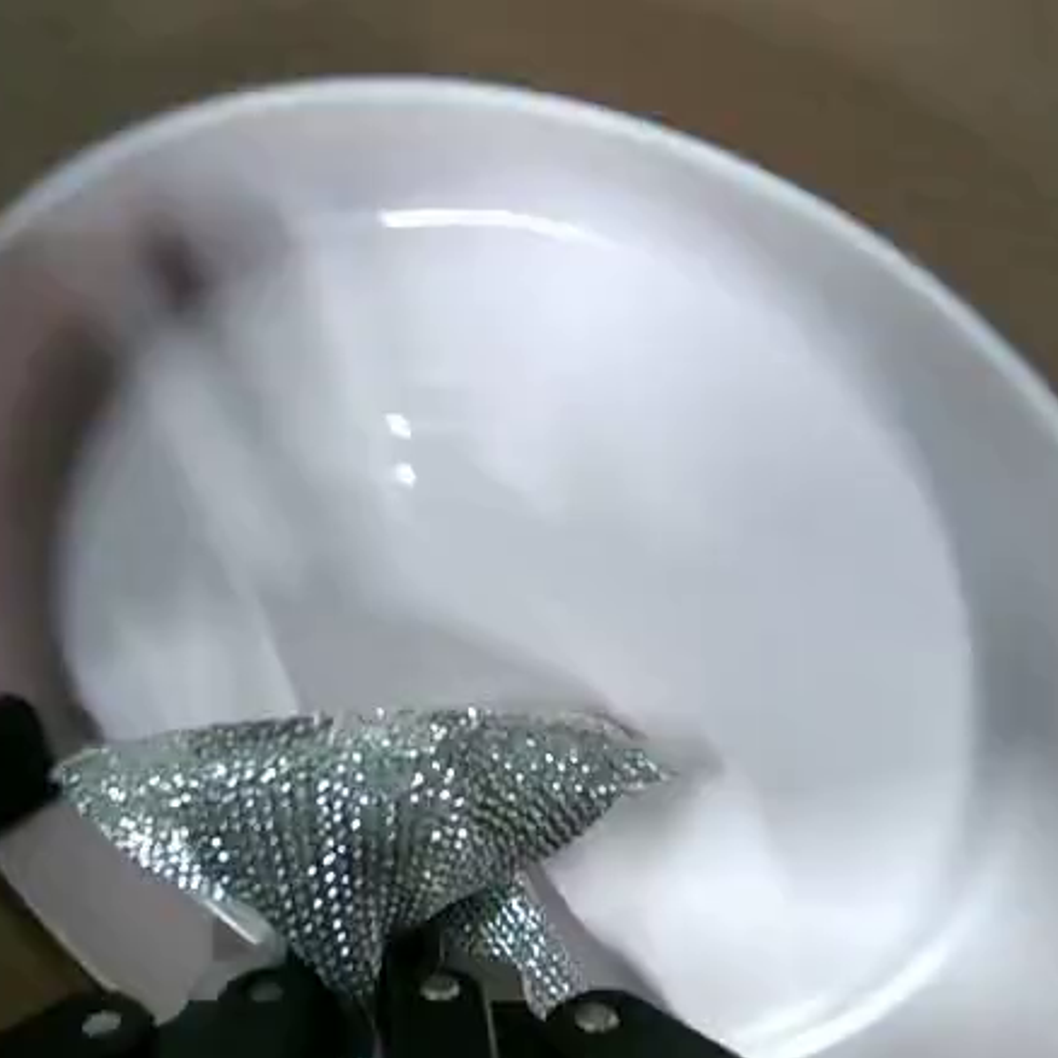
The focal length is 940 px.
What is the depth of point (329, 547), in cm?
14.4
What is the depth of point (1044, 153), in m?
0.093
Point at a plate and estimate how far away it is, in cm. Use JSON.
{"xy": [626, 506], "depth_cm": 12.4}
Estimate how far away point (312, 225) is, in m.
0.121
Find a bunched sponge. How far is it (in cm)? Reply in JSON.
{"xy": [358, 815], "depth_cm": 12.0}
